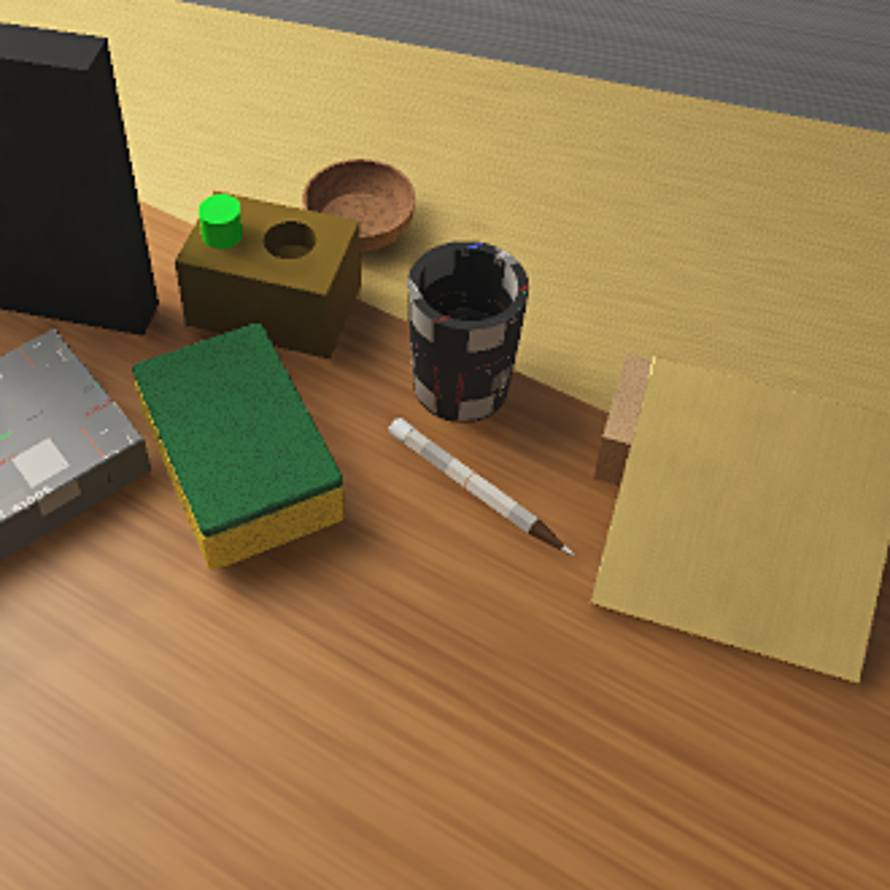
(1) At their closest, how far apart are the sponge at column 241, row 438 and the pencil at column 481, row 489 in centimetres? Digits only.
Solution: 3.7
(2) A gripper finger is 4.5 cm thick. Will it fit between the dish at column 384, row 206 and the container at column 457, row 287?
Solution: yep
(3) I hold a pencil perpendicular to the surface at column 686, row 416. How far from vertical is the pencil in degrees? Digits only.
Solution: 27
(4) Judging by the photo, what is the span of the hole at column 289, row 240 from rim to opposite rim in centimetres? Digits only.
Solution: 2.6
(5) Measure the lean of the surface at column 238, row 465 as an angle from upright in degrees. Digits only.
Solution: 90
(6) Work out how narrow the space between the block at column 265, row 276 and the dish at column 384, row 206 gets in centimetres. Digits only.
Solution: 1.3
